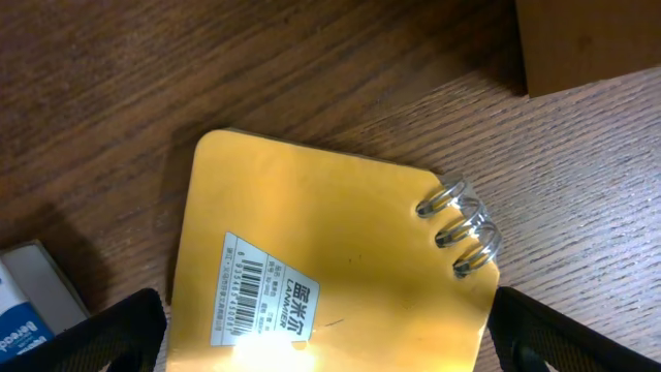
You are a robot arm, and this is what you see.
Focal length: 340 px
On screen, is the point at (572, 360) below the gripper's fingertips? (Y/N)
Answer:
Y.
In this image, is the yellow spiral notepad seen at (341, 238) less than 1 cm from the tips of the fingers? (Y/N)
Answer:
N.
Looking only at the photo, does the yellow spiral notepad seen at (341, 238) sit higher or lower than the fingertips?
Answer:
Higher.
